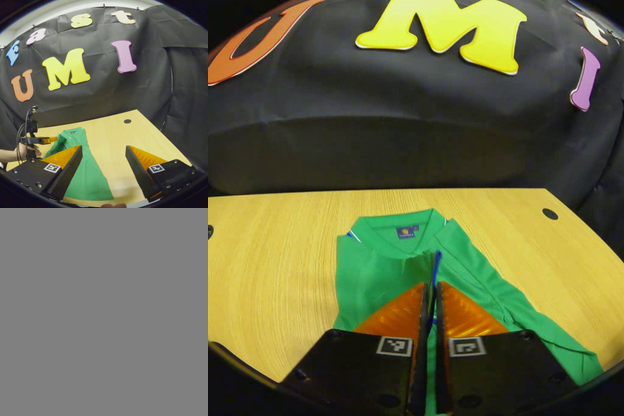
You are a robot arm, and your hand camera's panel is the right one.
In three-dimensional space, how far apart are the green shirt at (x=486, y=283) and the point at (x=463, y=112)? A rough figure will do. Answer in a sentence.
I'd say 343mm.
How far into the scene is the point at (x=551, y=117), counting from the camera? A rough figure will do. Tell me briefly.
Looks like 354mm.
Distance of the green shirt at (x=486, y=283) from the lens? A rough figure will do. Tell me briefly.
233mm.
